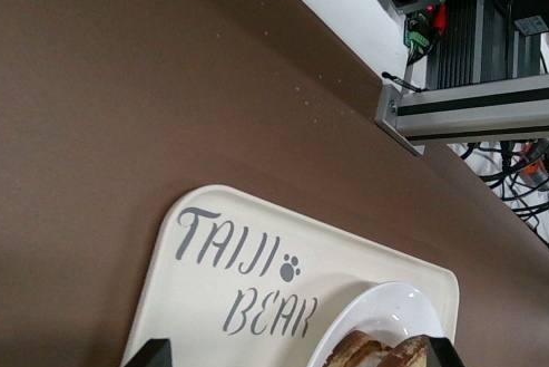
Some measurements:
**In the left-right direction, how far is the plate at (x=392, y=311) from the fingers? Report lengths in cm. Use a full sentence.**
Laterally, the plate at (x=392, y=311) lies away from the gripper tips by 6.9 centimetres to the right.

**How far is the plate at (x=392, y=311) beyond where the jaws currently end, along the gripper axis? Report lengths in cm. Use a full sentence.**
Along where the gripper points, the separation between its tips and the plate at (x=392, y=311) is 22.1 centimetres.

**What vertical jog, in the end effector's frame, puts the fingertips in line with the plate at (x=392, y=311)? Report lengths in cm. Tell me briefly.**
Shift 7.4 centimetres down.

